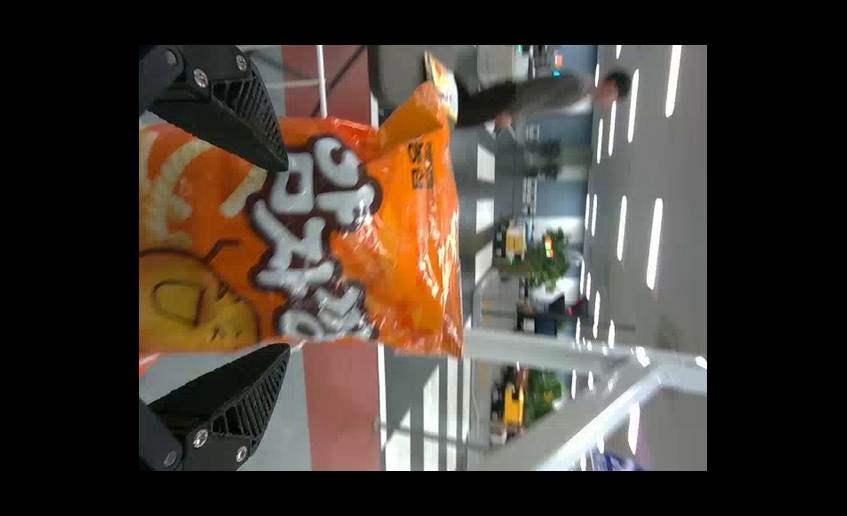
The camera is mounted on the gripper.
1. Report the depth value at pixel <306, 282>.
It's roughly 18.7 cm from the lens.
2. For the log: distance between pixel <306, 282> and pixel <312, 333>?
That's roughly 3.3 cm.
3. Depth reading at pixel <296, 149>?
Pixel <296, 149> sits about 18.1 cm away.
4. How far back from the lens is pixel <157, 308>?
Estimated at 18.1 cm.
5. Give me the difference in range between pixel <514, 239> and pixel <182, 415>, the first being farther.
It's 771.2 cm farther away.
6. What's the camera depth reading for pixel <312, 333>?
Around 20.0 cm.
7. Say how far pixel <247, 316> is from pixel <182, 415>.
roughly 9.4 cm
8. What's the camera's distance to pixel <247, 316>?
It's about 19.1 cm away.
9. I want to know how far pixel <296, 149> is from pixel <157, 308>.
Around 11.0 cm.
